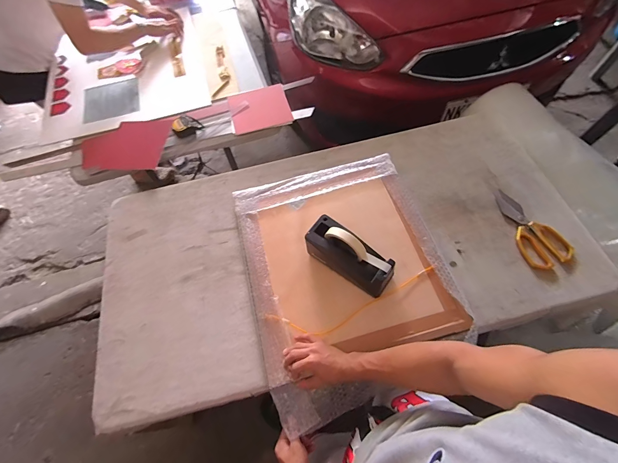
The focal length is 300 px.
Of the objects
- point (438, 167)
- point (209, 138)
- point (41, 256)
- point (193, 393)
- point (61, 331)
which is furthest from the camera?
point (41, 256)

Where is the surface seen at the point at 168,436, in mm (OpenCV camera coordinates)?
(-614, 895, 1310)

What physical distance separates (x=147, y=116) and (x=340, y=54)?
0.82 meters

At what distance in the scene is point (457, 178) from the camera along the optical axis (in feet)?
2.80

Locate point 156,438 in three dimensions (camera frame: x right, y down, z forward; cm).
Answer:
(-65.7, 89.7, 129.9)

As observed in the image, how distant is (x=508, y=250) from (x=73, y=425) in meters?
1.82

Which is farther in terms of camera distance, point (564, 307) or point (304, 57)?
point (304, 57)

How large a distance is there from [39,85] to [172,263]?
1.10 meters

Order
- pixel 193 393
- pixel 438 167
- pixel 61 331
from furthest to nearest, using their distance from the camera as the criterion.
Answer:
pixel 61 331 > pixel 438 167 > pixel 193 393

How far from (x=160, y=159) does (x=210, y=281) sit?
18.38 inches

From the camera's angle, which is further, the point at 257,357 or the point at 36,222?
the point at 36,222

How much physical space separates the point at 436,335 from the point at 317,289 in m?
0.28

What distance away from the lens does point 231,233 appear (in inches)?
31.85

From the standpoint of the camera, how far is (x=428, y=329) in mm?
647

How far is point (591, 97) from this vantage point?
196.4 centimetres

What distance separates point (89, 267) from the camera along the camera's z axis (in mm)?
1711

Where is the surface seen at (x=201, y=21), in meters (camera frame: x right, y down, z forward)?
(-0.494, -0.970, 1.383)

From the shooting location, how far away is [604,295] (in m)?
0.69

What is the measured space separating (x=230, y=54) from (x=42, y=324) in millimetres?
1610

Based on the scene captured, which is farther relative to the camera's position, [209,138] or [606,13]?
[606,13]

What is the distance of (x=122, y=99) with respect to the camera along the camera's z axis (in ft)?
3.64

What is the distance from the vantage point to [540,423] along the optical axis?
0.21 metres

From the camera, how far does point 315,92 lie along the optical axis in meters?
1.39
